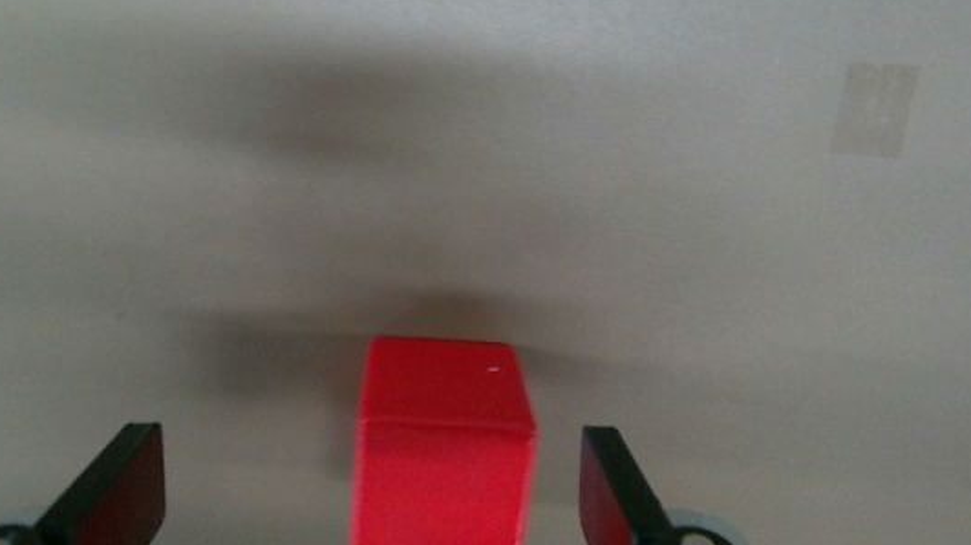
Along the approach direction, how far is the red block at pixel [445, 478] past the fingertips? No need to be exact.
30 mm
What's the end-effector-frame vertical offset between the gripper's line and the red block at pixel [445, 478]? No need to be exact.
down: 25 mm
From the jaws, how far left or right is the red block at pixel [445, 478]? No need to be exact.
right: 18 mm
